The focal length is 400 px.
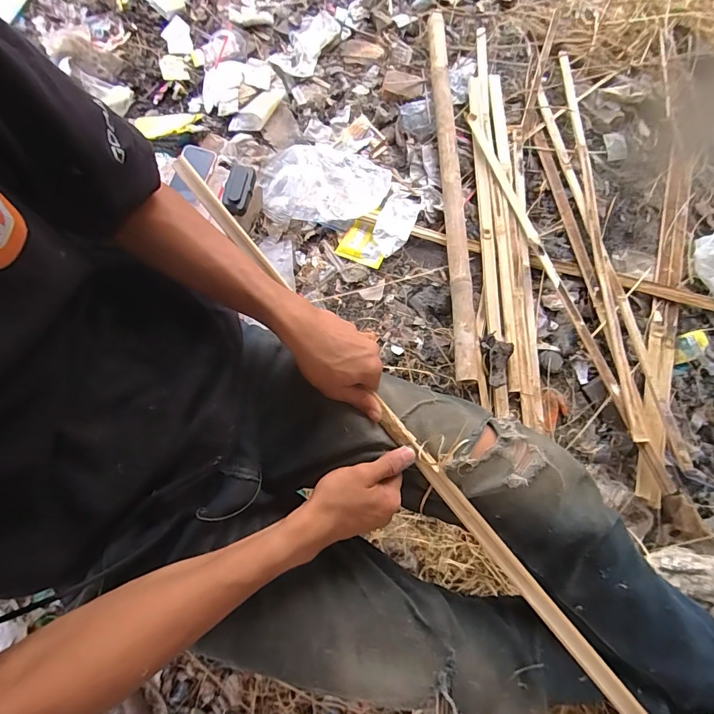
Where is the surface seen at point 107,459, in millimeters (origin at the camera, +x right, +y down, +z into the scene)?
(-228, 93, 367)

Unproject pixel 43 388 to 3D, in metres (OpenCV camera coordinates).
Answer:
(-0.239, 0.024, 0.307)

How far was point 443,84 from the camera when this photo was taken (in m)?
0.908

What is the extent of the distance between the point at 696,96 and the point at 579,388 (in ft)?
2.667

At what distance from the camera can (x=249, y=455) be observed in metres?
0.447

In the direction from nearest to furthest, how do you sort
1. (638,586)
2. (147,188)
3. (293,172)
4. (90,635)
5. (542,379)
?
(90,635) < (147,188) < (638,586) < (542,379) < (293,172)

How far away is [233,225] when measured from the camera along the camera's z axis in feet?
1.583

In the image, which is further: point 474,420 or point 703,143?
point 703,143

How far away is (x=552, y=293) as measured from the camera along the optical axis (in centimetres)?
84.0

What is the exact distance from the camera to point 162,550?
1.307ft

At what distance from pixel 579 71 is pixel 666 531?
40.39 inches

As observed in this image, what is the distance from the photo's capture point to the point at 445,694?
1.360 ft

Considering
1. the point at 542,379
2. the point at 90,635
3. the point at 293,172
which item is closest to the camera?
the point at 90,635

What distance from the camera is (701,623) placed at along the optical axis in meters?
0.495

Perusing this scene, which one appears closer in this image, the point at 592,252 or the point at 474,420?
the point at 474,420

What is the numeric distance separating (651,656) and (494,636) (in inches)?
7.21

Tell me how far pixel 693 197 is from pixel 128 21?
1414 millimetres

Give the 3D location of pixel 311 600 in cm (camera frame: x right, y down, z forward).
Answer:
(-4.9, 26.1, 43.1)

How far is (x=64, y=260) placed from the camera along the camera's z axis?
0.312 metres

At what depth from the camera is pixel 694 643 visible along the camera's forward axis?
467 mm

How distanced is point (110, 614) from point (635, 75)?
1380 millimetres

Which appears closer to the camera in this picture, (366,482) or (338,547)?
(366,482)

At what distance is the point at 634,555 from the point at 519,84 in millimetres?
1018
